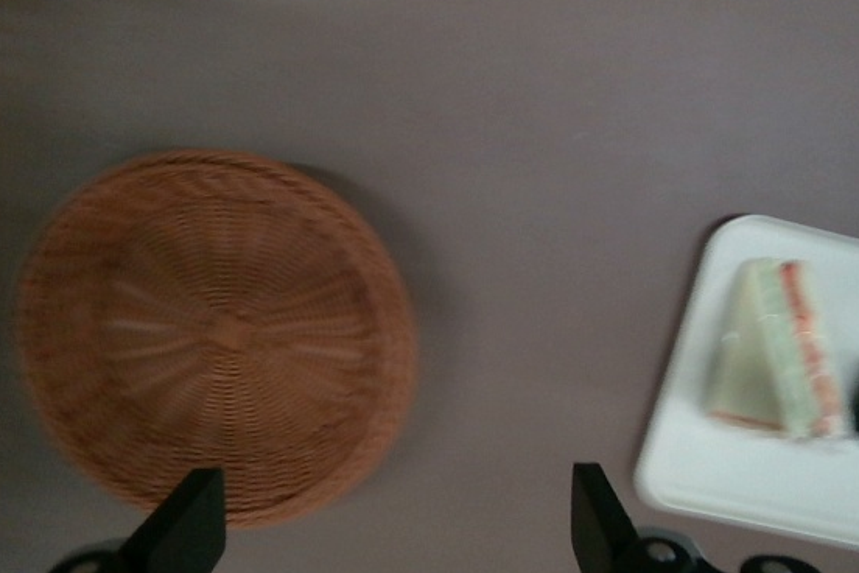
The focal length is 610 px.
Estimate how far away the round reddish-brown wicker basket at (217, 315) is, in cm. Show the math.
Actual span ≈ 28.8 cm
Opposite edges: (19, 338), (414, 338)
Span in the image = 414 - 19 = 395 px
Depth = focal length * actual span / span in the image = 610 * 28.8 / 395 = 44.5 cm
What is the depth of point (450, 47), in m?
0.468
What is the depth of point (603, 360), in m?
0.509
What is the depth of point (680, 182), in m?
0.489
